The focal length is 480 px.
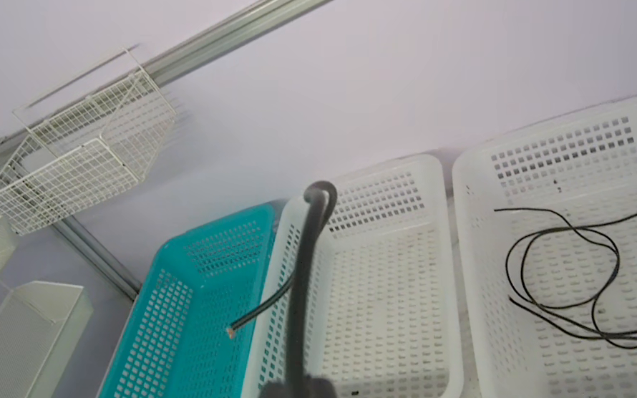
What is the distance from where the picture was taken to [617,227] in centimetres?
61.3

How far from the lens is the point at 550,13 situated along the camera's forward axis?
59.5 centimetres

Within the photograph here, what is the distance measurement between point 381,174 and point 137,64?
401mm

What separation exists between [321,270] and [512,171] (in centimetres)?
31.9

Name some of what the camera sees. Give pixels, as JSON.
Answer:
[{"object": "black cable", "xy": [305, 280]}]

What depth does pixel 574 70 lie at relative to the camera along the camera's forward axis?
64.5 centimetres

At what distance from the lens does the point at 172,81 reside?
28.05 inches

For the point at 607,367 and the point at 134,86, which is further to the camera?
the point at 134,86

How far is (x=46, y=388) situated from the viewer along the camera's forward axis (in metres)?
0.720

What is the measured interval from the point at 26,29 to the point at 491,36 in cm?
66.6

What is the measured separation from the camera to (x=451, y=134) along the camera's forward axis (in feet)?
2.401

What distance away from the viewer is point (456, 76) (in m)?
0.666

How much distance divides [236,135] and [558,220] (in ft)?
1.560

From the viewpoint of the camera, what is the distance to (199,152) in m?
0.806

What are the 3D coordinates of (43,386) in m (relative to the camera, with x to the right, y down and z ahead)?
(-0.396, 0.246, 0.711)

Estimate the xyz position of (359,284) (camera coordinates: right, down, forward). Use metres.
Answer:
(0.059, 0.115, 0.757)

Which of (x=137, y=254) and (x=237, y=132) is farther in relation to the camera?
(x=137, y=254)

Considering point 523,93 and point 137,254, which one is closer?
point 523,93
